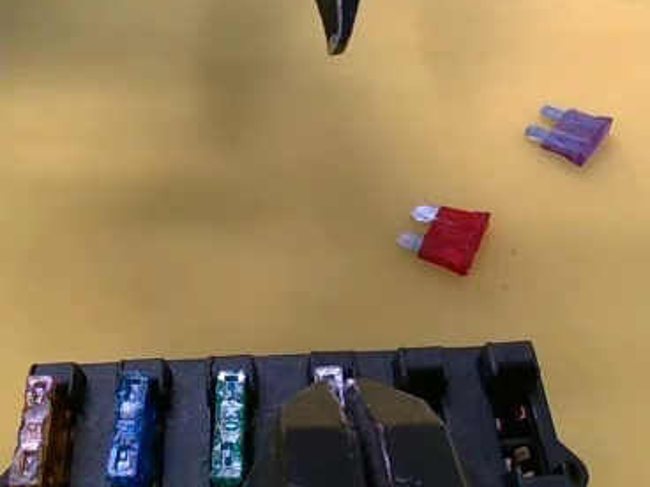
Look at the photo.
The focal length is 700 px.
The purple fuse at x=574, y=133 — how wide is it in reality (millimetres)? Number only.
17
What is the true 3D distance from the blue fuse at x=133, y=434 to the purple fuse at x=574, y=133 (millimetres)? Number only.
137
depth check: the red fuse at x=449, y=239 vs the green fuse at x=232, y=426, which is farther
red fuse
I'm wondering how far the orange fuse at x=39, y=438 is from the red fuse at x=449, y=239. Report lengths in millimetres. Number only.
99
